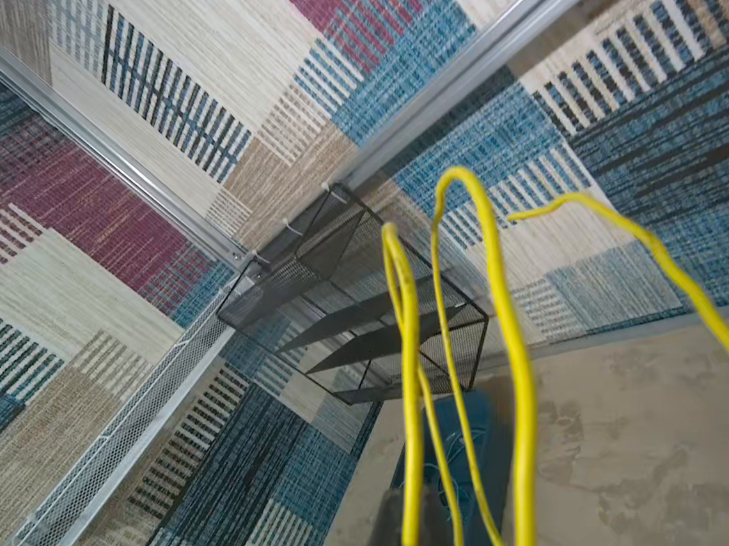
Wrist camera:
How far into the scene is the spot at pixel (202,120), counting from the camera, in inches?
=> 26.1 in
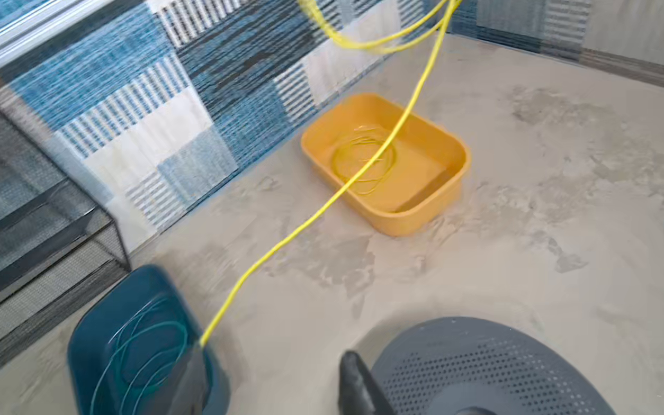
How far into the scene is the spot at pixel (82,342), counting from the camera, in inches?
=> 18.8 in
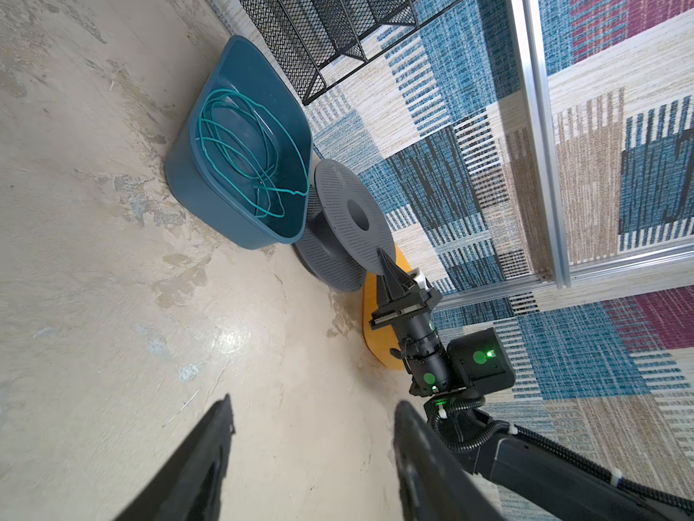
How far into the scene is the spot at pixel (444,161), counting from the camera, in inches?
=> 26.3 in
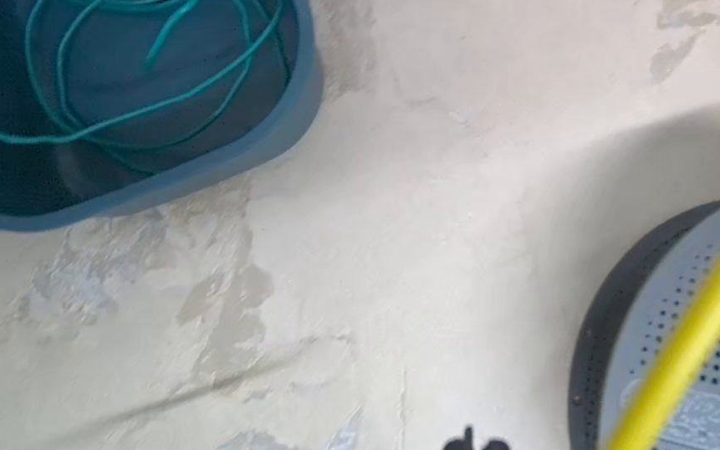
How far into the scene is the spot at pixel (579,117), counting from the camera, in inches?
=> 10.8 in
